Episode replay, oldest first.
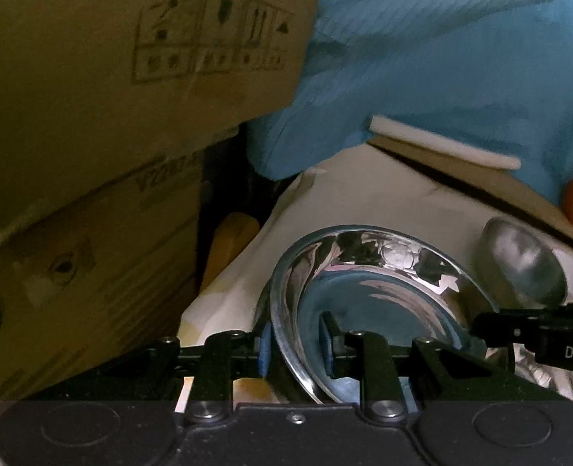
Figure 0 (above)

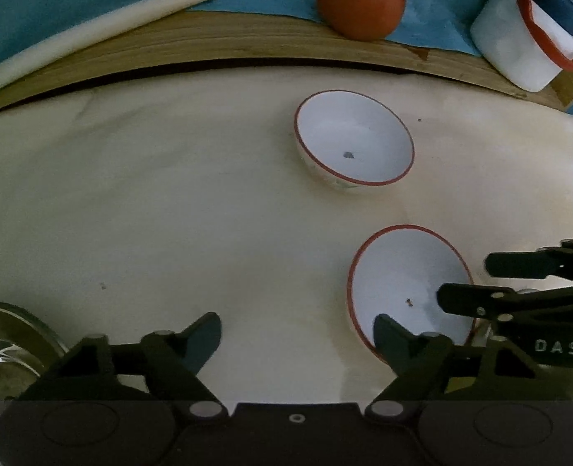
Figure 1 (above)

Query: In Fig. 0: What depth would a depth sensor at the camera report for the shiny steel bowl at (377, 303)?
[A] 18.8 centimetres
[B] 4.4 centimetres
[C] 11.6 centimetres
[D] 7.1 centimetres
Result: A
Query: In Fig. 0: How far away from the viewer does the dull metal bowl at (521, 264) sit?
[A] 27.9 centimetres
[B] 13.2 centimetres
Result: A
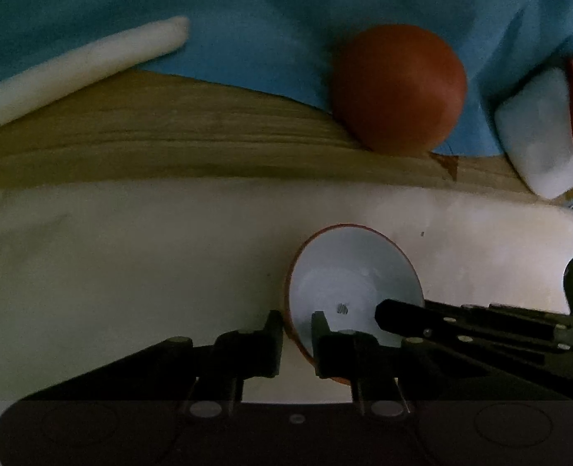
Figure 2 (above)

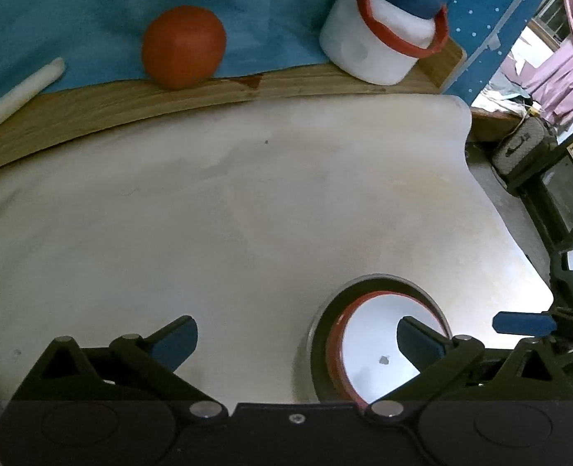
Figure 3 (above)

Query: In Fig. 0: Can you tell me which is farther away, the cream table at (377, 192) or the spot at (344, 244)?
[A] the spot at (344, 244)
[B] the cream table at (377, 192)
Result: B
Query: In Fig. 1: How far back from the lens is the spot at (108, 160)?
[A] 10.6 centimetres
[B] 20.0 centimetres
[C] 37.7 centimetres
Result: B
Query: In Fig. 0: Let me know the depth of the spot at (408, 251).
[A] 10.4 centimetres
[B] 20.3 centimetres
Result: B
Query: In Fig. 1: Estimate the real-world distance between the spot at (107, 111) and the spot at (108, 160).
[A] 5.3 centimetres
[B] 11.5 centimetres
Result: A
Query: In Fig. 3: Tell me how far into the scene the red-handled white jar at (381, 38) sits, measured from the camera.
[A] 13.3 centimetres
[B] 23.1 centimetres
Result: B
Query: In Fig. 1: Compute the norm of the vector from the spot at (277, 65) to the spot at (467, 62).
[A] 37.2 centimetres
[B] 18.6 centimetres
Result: B
